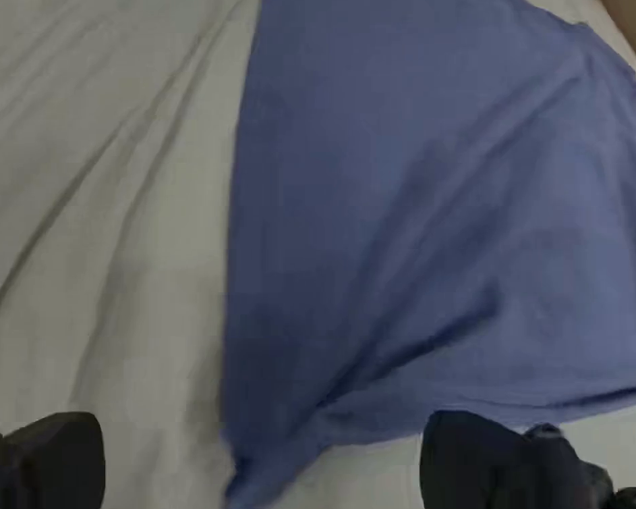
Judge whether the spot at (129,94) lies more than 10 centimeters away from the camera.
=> yes
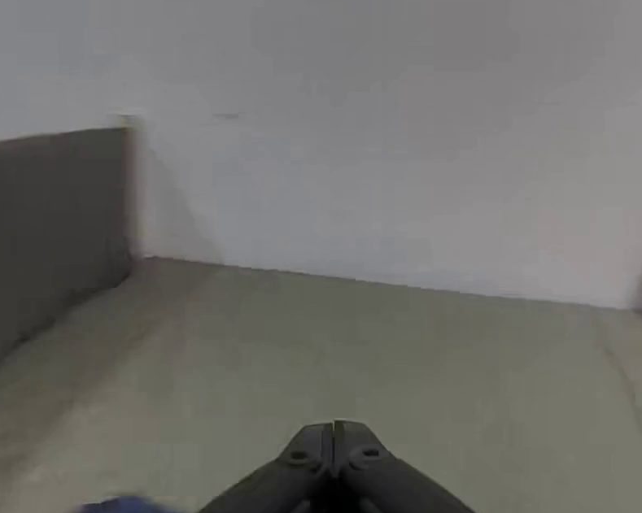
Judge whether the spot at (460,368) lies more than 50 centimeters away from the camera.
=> yes
